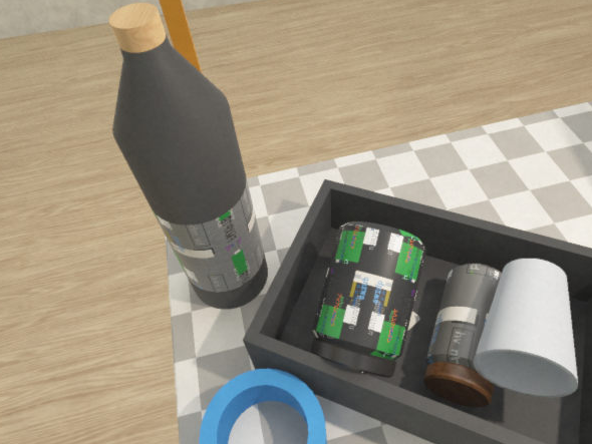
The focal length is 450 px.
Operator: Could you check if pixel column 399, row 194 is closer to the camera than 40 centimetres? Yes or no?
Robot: no
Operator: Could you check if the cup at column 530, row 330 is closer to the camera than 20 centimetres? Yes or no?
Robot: no
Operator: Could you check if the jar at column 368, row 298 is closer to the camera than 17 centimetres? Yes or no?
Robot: no
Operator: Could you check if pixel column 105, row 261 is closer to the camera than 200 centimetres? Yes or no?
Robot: yes
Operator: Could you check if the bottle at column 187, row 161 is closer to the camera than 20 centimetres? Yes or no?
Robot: no
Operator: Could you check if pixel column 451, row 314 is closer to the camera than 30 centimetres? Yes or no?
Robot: no
